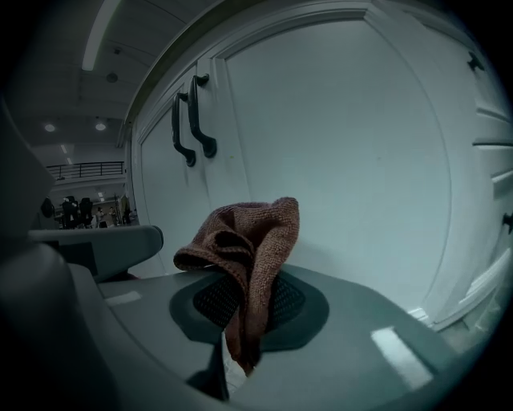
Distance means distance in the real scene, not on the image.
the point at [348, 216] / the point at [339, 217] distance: 0.7 centimeters
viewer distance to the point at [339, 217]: 8.0 centimeters
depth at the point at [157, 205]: 21.0 centimeters
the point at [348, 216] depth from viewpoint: 7.7 centimeters
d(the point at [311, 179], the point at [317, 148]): 2.5 centimeters
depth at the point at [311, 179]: 8.6 centimeters
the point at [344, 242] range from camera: 8.0 centimeters
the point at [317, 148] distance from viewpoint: 8.1 centimeters
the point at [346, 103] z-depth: 6.4 centimeters
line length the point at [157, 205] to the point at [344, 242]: 30.3 centimeters
